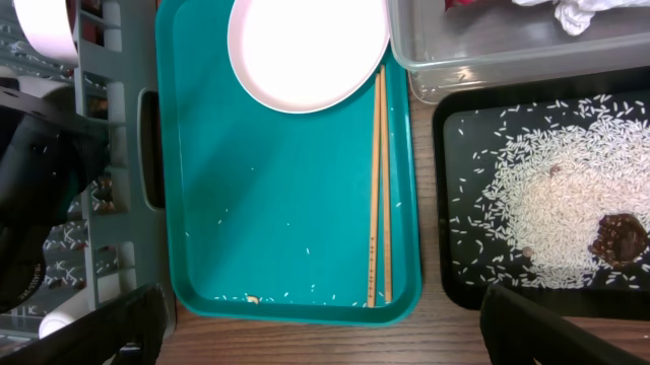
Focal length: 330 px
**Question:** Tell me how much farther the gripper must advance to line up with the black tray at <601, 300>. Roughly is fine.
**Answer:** 0.14 m.

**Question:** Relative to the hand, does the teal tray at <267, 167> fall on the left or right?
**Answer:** Left.

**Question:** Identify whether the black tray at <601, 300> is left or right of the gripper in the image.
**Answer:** Right.

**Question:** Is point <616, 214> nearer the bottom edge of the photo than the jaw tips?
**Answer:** No.

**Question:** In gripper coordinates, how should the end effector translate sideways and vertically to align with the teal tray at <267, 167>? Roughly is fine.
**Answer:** 0.06 m left / 0.07 m down.

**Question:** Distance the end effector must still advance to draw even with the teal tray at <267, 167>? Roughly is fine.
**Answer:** 0.28 m.

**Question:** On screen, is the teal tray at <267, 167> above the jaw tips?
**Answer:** Yes.

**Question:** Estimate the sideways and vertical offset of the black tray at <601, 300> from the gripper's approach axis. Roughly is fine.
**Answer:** 0.23 m right / 0.13 m down.

